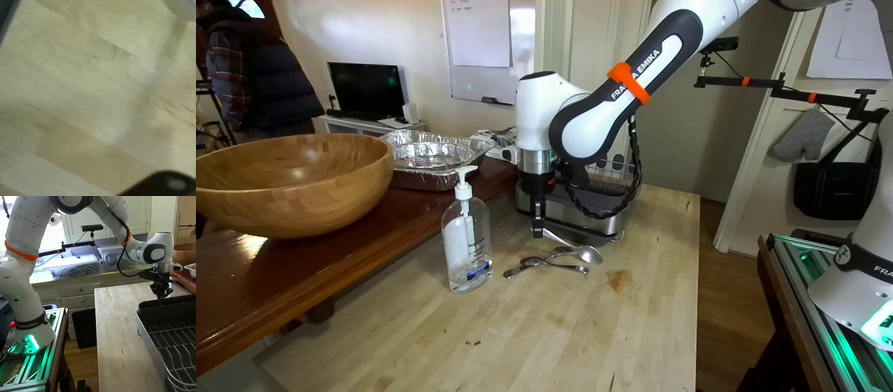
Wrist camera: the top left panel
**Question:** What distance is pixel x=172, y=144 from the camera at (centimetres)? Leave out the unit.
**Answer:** 24.2

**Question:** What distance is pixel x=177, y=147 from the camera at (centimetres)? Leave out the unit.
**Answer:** 24.2

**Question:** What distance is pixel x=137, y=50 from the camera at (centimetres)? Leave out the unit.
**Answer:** 22.9

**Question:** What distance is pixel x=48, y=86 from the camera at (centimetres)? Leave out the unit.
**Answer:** 24.2

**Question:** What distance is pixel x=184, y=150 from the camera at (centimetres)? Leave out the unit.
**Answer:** 24.2

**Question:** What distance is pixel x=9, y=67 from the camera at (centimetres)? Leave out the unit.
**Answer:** 24.1

